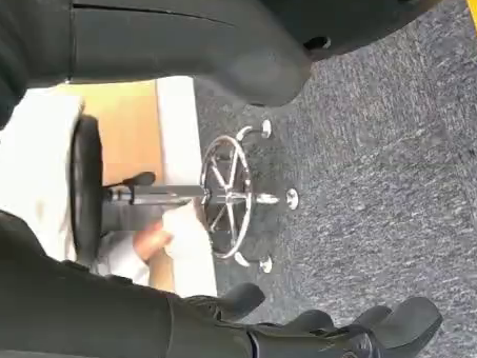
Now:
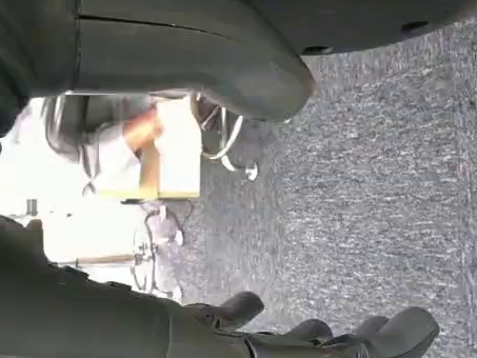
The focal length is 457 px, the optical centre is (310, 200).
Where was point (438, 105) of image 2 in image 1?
[438, 161]
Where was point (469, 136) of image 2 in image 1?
[475, 184]
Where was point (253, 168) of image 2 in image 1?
[267, 261]
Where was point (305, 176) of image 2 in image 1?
[320, 258]
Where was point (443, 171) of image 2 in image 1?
[458, 223]
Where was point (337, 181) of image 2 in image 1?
[353, 256]
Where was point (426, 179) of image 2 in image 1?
[443, 235]
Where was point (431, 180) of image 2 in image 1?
[447, 235]
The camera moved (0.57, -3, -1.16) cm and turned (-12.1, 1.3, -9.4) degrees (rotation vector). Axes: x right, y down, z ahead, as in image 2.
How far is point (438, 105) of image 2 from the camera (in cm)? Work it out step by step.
Match in image 1: (438, 161)
Lens distortion: small
With the camera's turn undone = (438, 161) rotated by (12.1, -1.3, 9.4) degrees = (444, 83)
Parallax in y = 83 - 105 = -22 px
Pixels from centre = 83 - 200 = -117 px
Depth = (focal length · move down - pixels from centre · move ahead) / parallax = (457 · (-3) - (-117) · (-1.16)) / (-22) = (-1371 - 135.72) / (-22) = -1506.72 / (-22) = 68.5 cm
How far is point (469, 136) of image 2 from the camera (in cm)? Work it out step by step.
Match in image 1: (475, 184)
Lens distortion: small
With the camera's turn undone = (475, 184) rotated by (12.1, -1.3, 9.4) degrees = (476, 113)
Parallax in y = 113 - 136 = -23 px
Pixels from centre = 113 - 200 = -87 px
Depth = (focal length · move down - pixels from centre · move ahead) / parallax = (457 · (-3) - (-87) · (-1.16)) / (-23) = (-1371 - 100.92) / (-23) = -1471.92 / (-23) = 64.0 cm
